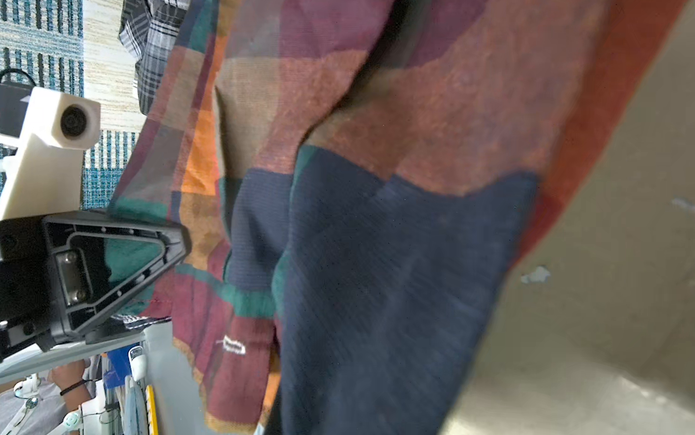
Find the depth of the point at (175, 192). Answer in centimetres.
approx. 18 centimetres

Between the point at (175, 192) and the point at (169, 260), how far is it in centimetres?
approx. 4 centimetres

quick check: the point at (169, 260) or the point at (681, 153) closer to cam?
the point at (681, 153)

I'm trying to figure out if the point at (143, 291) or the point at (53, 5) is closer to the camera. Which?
the point at (143, 291)

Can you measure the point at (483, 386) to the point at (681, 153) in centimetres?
approx. 11 centimetres

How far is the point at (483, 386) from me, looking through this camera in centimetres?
approx. 16 centimetres

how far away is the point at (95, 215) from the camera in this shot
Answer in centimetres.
approx. 17 centimetres

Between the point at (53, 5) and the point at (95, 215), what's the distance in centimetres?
approx. 53 centimetres

